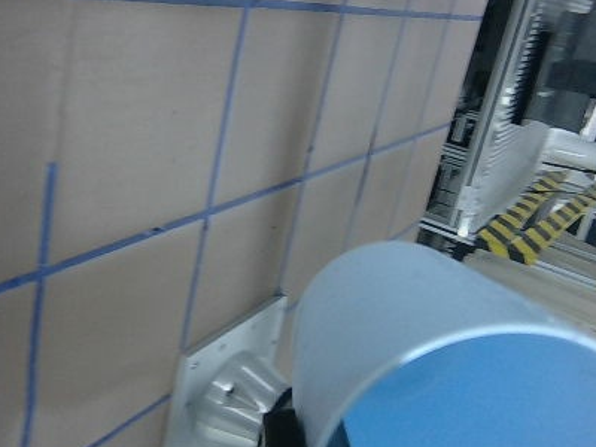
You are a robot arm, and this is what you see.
farther target (point 376,122, point 240,267) = point 376,122
Euclidean point 404,40–point 39,362 (centimetres) = 70.4
point-to-point distance point 401,359–point 240,267 (centimetres) = 78.4
